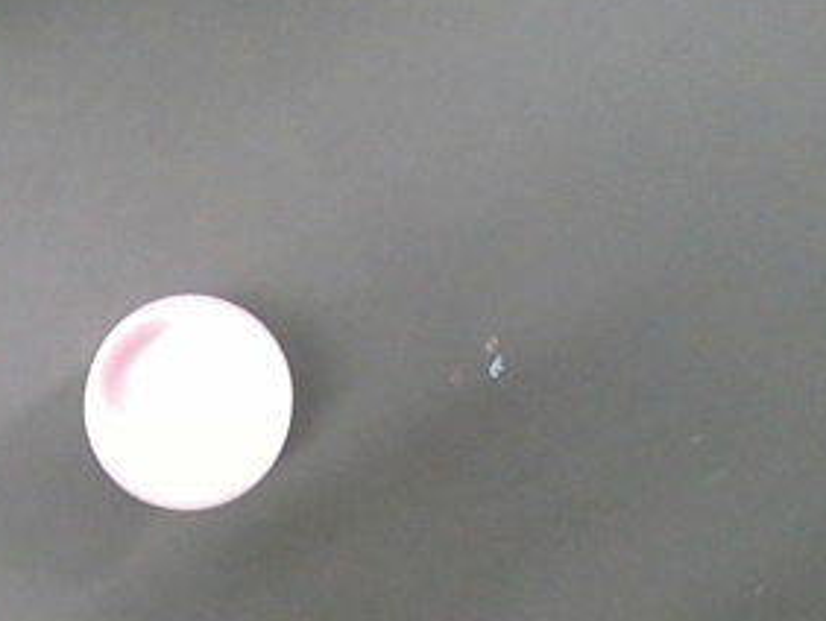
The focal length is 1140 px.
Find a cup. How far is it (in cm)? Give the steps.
Position in the image: (188, 399)
Edges: (188, 294), (188, 511)
Apparent size = 511 - 294 = 217 px
Actual size: about 8.0 cm
Distance = focal length * actual size / apparent size = 1140 * 8.0 / 217 = 42.0 cm
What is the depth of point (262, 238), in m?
0.493
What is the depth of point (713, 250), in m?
0.534
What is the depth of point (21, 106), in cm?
46.6
